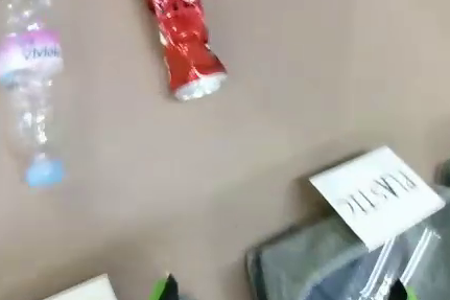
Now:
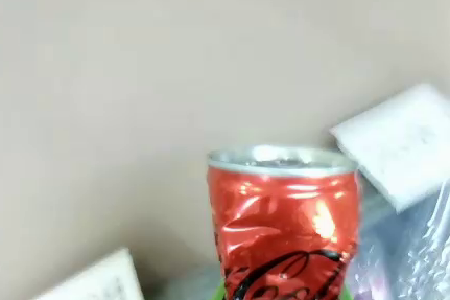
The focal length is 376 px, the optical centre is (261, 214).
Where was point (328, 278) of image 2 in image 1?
moved
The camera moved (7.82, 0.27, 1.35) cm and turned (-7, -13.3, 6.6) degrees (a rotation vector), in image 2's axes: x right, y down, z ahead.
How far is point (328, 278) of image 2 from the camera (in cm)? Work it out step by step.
Match in image 1: it moved, so can't triangulate
Depth ≈ 12.2 cm
